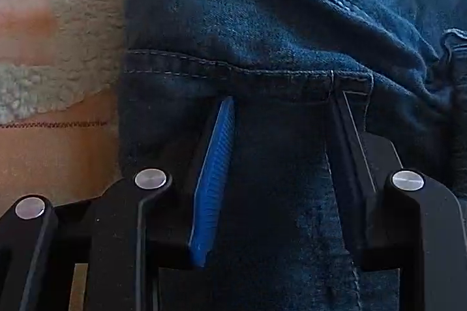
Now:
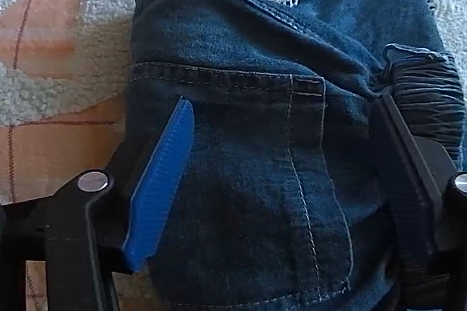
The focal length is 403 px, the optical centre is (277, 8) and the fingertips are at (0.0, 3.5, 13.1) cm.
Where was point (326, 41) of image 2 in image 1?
[376, 22]
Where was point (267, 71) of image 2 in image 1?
[302, 68]
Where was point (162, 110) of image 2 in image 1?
[171, 112]
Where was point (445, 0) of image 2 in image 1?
out of view
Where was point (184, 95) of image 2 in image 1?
[198, 94]
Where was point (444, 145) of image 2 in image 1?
out of view
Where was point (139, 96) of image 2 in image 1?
[141, 94]
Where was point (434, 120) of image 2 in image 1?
out of view
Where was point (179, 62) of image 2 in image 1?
[191, 53]
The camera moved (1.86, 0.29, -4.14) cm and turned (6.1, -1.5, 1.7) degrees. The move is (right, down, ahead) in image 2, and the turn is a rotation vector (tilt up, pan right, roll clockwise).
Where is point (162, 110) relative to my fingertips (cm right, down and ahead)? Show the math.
Match in image 1: (171, 112)
Lens distortion: small
Corrected for the turn = (171, 112) rotated by (-6.1, 1.5, -1.7) degrees = (183, 161)
Disparity in y = 161 - 110 = 51 px
Pixels from centre = 161 - 8 = 153 px
Depth = (focal length * move down - pixels from centre * move ahead) / disparity = (403 * 0.29 - 153 * (-4.14)) / 51 = (116.87 - (-633.42)) / 51 = 750.29 / 51 = 14.7 cm
Right of the camera ≈ -4.4 cm
Down from the camera ≈ 3.9 cm
Offset = (right, down, depth) - fingertips = (-4.4, 3.9, 14.7) - (0.0, 3.5, 13.1) = (-4.4, 0.4, 1.6) cm
If I closed now, would that point be between the fingertips? no
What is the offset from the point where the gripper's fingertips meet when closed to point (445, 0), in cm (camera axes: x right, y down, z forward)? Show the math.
Match in image 1: out of view, so can't triangulate
Depth by eye ≈ 29.4 cm
Right of the camera ≈ 13.1 cm
Down from the camera ≈ -0.6 cm
Offset = (right, down, depth) - fingertips = (13.1, -0.6, 29.4) - (0.0, 3.5, 13.1) = (13.1, -4.1, 16.3) cm
If I closed now, would that point be between the fingertips? no
